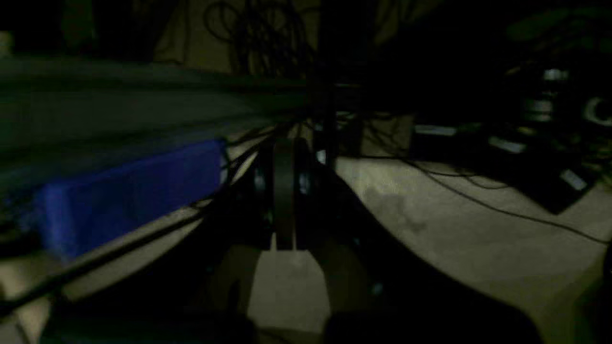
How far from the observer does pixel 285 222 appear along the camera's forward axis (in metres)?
0.095
